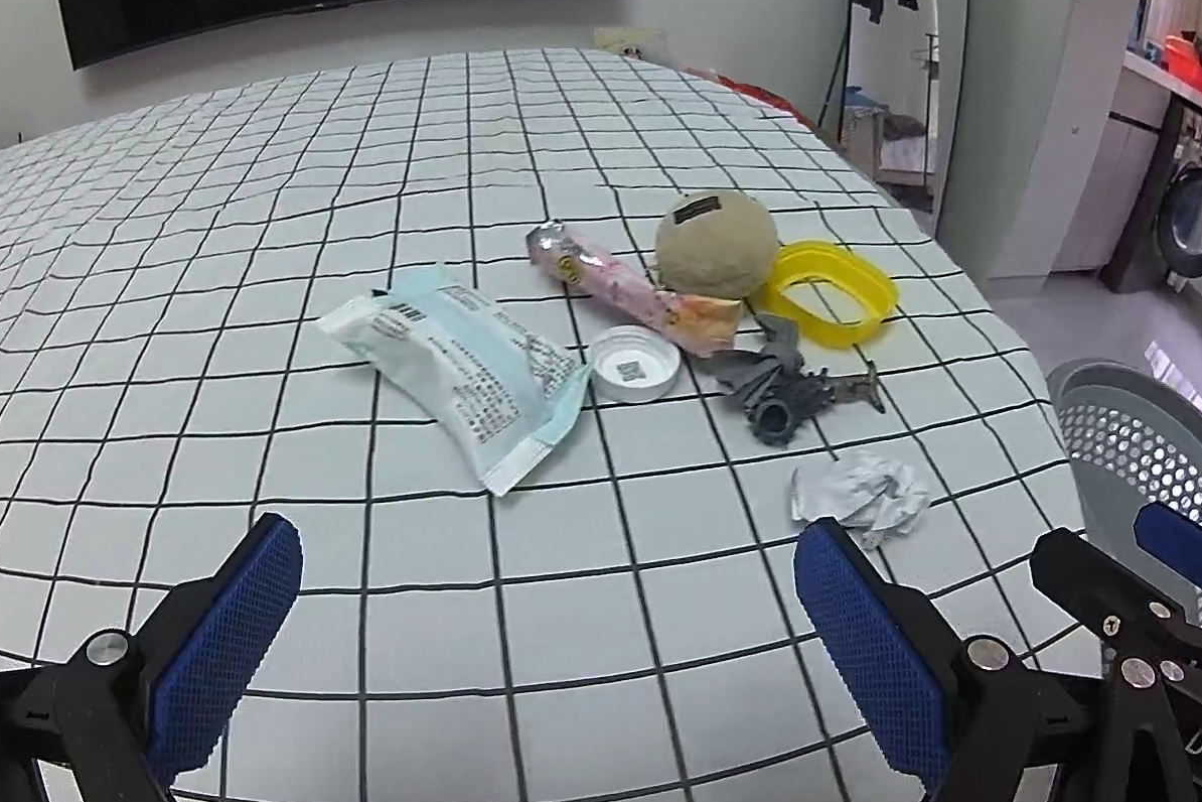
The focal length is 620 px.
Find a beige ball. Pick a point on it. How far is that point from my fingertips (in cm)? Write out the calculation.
Where the fingertips would meet: at (549, 508), depth: about 13.1 cm
Beige ball: at (719, 238), depth: about 28.3 cm
Ahead = object depth - fingertip depth = 28.3 - 13.1 = 15.2 cm
Right of the fingertips: about 8.1 cm
Down from the fingertips: about -8.7 cm
Total distance = sqrt(ahead^2 + right^2 + down^2) = sqrt(15.2^2 + 8.1^2 + (-8.7)^2) = 19.3 cm
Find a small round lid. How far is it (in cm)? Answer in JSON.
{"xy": [635, 366], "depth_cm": 27.7}
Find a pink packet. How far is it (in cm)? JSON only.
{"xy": [702, 324], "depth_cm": 25.7}
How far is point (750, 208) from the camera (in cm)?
29.7
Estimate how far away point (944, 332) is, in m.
0.297
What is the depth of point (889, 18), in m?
1.355
